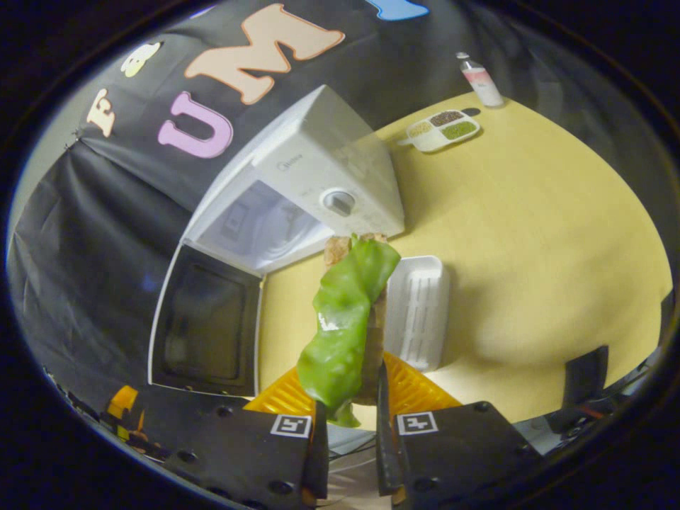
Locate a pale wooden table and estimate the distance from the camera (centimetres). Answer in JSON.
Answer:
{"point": [530, 234], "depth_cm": 21.8}
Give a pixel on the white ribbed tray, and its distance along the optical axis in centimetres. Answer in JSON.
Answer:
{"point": [416, 312], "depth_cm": 28.1}
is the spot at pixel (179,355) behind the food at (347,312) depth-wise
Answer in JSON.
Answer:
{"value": true}
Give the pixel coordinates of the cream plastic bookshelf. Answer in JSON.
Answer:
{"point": null}
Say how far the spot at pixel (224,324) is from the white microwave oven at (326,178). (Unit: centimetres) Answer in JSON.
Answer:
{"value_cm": 41.3}
